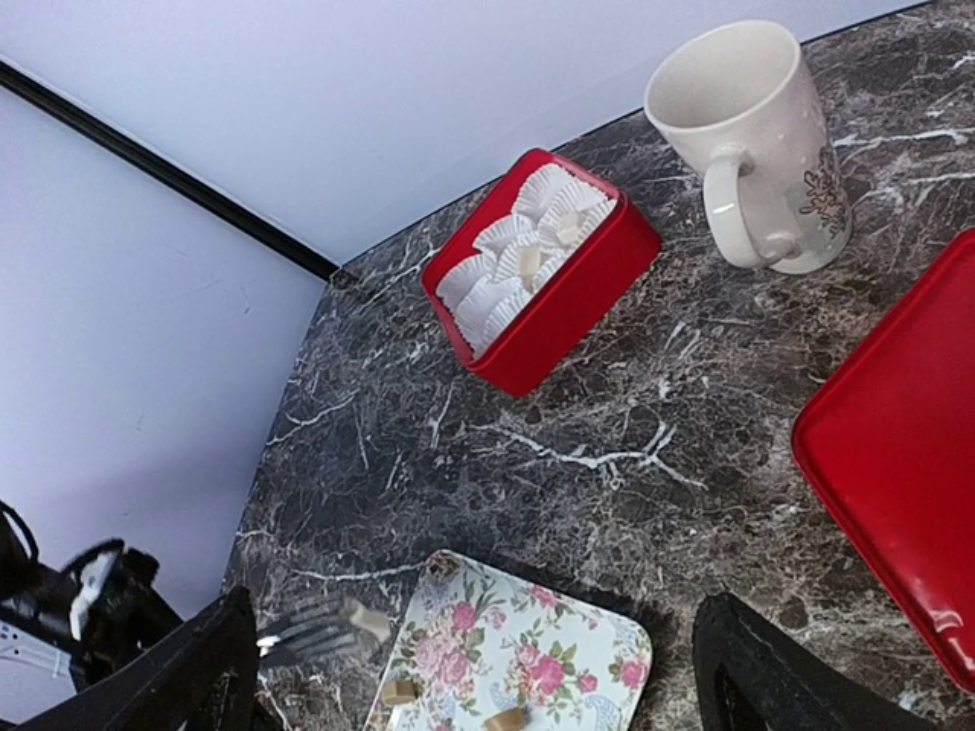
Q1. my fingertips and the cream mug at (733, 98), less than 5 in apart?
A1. Nope.

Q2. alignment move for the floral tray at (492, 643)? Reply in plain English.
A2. Needs 0.5 in to the right and 9.1 in down to point at the floral tray at (492, 643).

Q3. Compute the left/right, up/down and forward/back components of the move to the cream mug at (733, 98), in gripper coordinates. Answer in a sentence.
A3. Move the gripper 6.0 in to the right, 4.7 in up and 9.4 in forward.

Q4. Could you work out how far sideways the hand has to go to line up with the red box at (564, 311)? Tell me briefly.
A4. Best guess: 2.6 in to the right.

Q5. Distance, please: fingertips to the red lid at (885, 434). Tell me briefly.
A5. About 9.4 in from the red lid at (885, 434).

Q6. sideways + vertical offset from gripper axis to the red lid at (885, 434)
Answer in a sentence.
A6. Move the gripper 8.3 in to the right and 1.3 in down.

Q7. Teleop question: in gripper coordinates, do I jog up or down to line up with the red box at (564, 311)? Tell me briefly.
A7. Move the gripper down.

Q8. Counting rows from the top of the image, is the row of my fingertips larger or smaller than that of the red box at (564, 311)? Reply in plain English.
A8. The row number is larger for the fingertips.

